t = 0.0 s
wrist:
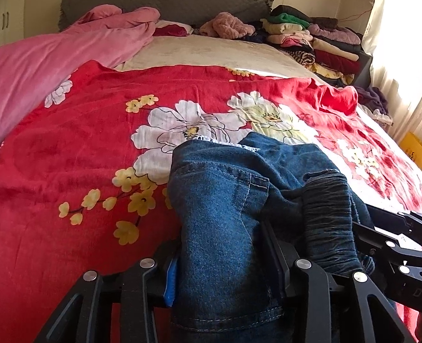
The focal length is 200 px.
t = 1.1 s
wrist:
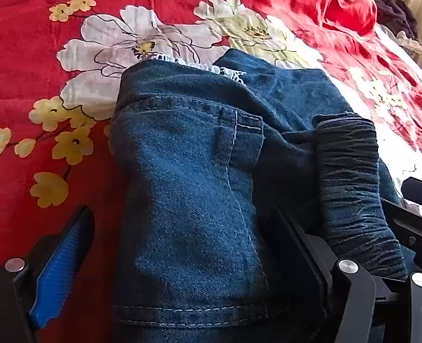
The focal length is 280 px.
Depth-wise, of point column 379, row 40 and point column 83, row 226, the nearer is point column 83, row 226.
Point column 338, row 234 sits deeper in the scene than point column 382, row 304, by 3.7 cm.
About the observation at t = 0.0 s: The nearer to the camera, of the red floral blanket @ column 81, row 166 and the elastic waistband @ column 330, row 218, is the elastic waistband.
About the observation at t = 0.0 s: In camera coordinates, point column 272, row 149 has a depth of 19.9 cm.
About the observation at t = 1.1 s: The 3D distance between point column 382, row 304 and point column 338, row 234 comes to 4.0 cm.
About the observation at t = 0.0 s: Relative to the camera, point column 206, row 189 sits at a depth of 11.7 cm.
